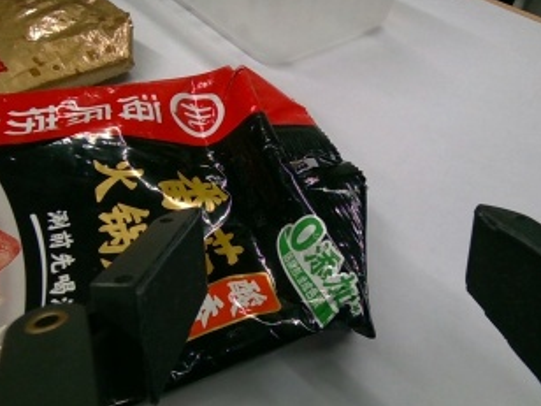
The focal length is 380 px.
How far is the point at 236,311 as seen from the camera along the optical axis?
11.5cm

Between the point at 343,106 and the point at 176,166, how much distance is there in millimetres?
120

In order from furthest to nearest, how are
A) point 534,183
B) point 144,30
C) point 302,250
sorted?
1. point 144,30
2. point 534,183
3. point 302,250

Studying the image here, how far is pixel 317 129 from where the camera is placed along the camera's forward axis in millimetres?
175

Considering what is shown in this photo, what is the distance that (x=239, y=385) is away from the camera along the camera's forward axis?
0.127m

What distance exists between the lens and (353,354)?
0.135 metres

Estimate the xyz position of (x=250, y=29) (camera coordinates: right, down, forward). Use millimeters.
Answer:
(-12, -110, 243)

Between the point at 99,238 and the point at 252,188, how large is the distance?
0.055m

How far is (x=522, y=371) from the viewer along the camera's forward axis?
0.132 metres

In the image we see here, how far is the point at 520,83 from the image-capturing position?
26.4 cm

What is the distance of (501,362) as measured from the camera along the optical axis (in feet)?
0.438

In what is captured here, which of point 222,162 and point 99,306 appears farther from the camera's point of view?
point 222,162

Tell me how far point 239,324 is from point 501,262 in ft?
0.236

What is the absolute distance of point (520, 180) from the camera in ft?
0.649

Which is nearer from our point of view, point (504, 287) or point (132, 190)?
point (504, 287)

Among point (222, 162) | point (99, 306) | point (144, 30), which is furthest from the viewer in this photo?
point (144, 30)

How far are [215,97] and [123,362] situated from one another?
5.56 inches

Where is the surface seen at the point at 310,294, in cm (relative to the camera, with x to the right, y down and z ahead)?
(1.2, 2.8, 11.7)

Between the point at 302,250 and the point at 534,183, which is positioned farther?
the point at 534,183

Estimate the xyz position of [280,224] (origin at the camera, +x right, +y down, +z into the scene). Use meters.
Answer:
(0.004, 0.007, 0.135)

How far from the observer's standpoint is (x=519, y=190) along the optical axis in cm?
19.3

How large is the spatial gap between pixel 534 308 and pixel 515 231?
1.7 cm

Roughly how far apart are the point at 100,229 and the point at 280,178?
64 mm
